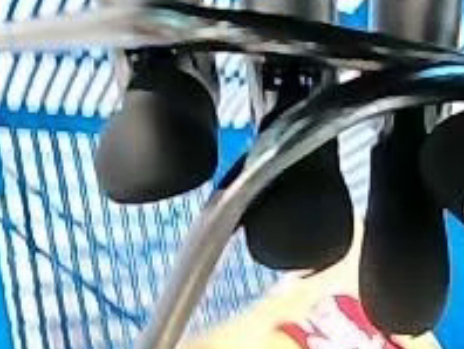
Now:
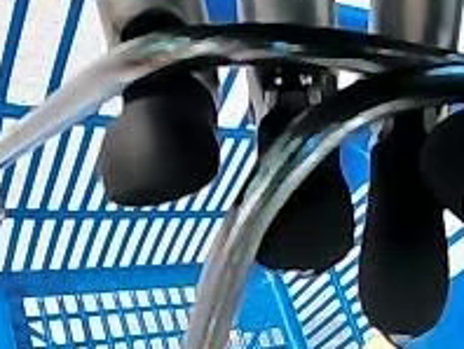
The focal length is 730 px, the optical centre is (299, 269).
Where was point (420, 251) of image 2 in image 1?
on the gripper
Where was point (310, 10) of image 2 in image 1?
on the gripper
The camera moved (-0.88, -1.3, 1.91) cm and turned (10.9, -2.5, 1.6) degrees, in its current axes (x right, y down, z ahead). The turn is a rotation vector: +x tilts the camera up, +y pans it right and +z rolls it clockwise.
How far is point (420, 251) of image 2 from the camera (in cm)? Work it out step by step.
In image 1: it moves with the camera, so can't triangulate
Depth: about 13.8 cm
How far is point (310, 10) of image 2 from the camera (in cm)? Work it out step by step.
In image 1: it moves with the camera, so can't triangulate
Depth: about 13.3 cm
